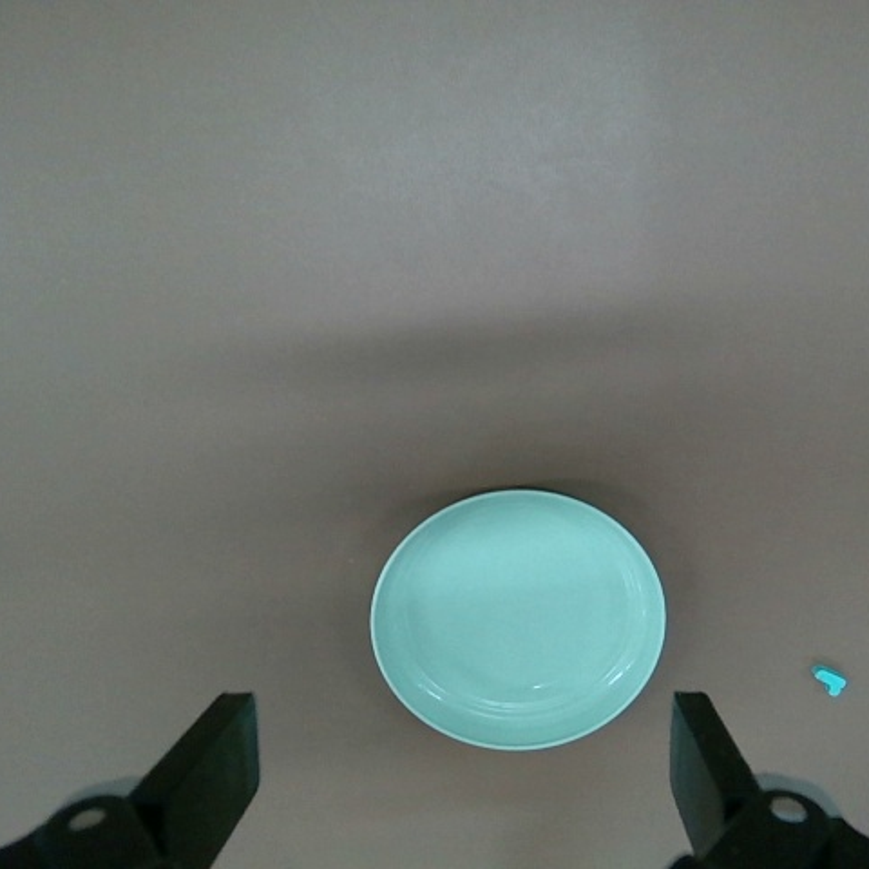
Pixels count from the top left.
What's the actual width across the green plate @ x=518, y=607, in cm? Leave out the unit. 19.6
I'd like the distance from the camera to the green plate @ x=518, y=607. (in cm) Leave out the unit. 48.9
